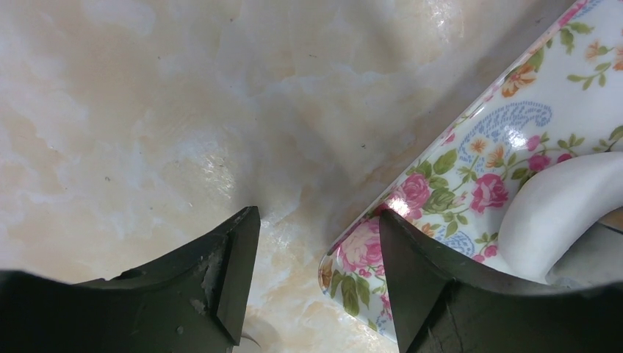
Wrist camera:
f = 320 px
Measure the spot at <563, 152> to the spot at <112, 160>, straight line. Measure in cm.
Roughly 20.0cm
What depth would a depth sensor at the camera report for the spot at <240, 139>? Measure in cm.
Roughly 13.7cm
For my depth test, please say which of the spot at <563, 152> and the spot at <261, 285> is the farther object.
The spot at <261, 285>
Work out how far the spot at <192, 99> is from the camera's viewpoint. Measure in cm.
Roughly 13.0cm
Give the depth of the spot at <87, 257> relative to the camera. Measure in cm.
Roughly 16.0cm
depth of the spot at <112, 160>
Measure in cm.
Roughly 14.0cm
Tell me the distance from the viewpoint to the spot at <57, 179>. Measure in cm.
Roughly 14.3cm
